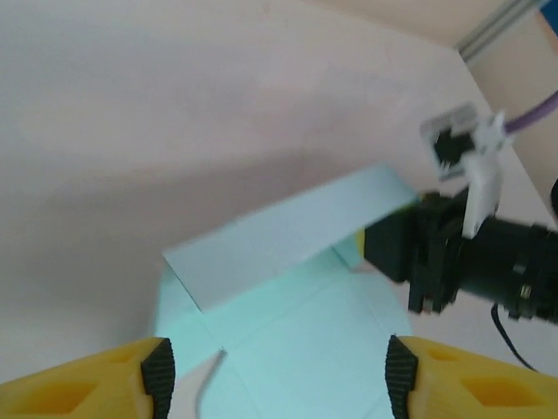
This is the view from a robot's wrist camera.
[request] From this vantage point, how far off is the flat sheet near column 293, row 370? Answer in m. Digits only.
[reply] 0.285
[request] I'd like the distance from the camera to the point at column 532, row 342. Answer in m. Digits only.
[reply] 0.451
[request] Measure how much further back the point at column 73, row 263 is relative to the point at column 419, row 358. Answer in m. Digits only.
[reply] 0.168
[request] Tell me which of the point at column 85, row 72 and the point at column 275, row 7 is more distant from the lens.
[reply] point at column 275, row 7
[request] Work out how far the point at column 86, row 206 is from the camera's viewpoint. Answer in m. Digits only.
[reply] 0.265
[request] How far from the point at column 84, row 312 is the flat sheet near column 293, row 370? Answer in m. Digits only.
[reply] 0.153
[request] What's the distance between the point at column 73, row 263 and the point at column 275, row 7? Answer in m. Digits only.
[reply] 0.413
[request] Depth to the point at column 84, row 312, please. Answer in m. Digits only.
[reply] 0.235
